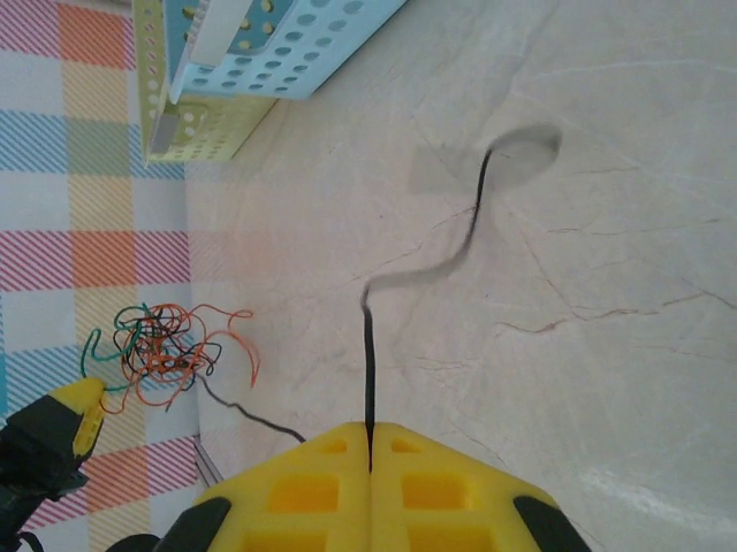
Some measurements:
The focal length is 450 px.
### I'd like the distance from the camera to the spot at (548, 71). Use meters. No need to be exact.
About 0.14 m.

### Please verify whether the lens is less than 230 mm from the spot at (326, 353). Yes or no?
No.

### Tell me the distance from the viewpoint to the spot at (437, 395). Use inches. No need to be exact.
About 8 in.

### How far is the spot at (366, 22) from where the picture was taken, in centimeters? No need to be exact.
About 20 cm.

